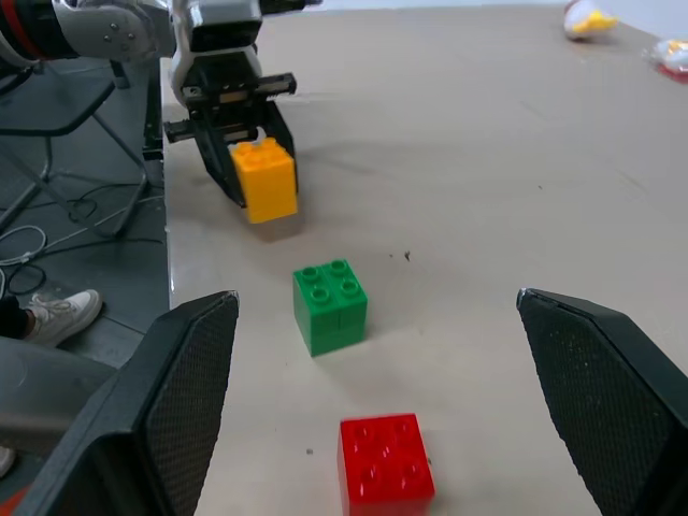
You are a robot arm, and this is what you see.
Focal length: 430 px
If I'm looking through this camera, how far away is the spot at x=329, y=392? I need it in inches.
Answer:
8.1 in
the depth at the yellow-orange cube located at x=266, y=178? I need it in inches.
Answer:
9.9 in
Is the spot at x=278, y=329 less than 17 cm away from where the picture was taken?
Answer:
no
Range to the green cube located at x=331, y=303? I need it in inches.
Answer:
8.1 in
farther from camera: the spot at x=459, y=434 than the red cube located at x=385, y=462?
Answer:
yes
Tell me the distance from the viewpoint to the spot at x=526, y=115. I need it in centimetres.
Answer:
44.6 cm
